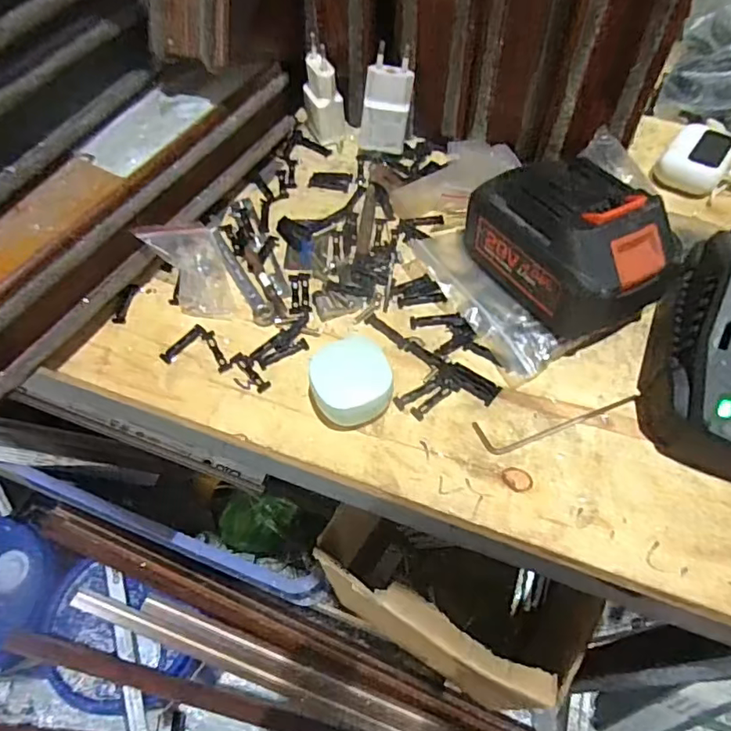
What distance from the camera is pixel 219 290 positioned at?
36.5 cm

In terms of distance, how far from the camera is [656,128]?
17.37 inches

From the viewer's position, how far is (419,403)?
1.035 ft

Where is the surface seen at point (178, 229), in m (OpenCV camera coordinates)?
(-0.128, -0.092, 0.371)

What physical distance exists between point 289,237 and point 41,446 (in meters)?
0.66

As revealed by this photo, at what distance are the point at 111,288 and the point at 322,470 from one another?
182 mm

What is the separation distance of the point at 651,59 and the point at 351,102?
21.5 cm

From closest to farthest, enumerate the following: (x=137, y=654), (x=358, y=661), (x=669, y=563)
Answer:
(x=669, y=563)
(x=137, y=654)
(x=358, y=661)

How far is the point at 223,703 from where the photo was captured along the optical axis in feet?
3.52

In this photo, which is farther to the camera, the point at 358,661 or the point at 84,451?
the point at 358,661

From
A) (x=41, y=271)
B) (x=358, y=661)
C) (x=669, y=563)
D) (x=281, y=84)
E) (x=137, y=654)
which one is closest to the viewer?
(x=669, y=563)

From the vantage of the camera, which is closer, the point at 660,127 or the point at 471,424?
the point at 471,424

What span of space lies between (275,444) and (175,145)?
201 millimetres

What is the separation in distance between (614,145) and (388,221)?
0.513ft

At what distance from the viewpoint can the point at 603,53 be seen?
329 millimetres

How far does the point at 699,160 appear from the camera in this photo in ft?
1.26

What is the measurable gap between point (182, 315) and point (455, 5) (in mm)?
269

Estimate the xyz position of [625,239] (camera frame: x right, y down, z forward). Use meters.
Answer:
(0.136, -0.066, 0.285)

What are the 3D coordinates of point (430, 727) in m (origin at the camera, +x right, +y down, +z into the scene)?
(0.121, 0.677, 1.019)

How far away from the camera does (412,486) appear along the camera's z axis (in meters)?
0.29

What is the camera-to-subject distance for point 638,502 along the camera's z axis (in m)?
0.28

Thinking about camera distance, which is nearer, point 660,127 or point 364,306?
point 364,306

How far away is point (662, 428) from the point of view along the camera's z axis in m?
0.29
